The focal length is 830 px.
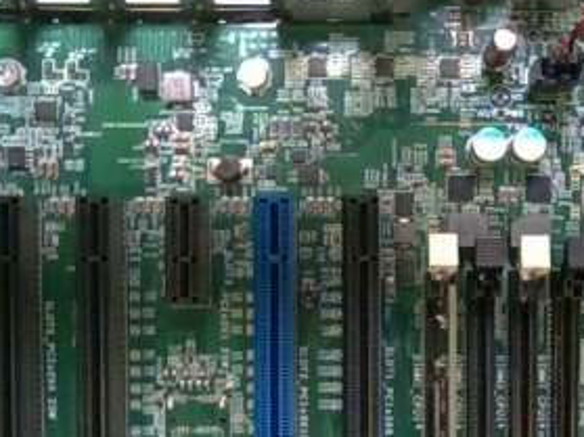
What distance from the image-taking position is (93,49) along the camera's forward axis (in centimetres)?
21.0

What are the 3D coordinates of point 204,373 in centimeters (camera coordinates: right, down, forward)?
(-2.1, 3.8, 20.0)

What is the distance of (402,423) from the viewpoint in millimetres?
194

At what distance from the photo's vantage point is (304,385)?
0.648 ft

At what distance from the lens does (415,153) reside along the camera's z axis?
20.1 cm

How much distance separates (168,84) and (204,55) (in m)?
0.011

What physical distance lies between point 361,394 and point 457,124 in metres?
0.069

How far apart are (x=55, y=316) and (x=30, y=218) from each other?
0.024 metres

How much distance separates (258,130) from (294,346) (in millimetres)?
53

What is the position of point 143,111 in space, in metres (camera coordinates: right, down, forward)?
(-0.035, -0.025, 0.208)

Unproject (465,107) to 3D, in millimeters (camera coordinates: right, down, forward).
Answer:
(42, -27, 201)

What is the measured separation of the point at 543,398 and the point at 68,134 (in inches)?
5.15

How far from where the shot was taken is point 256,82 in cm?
20.5

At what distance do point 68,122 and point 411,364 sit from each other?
101mm

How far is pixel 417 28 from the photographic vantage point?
205 millimetres

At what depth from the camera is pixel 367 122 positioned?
20.3 cm

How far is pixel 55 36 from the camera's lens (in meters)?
0.211

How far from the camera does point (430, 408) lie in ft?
0.635
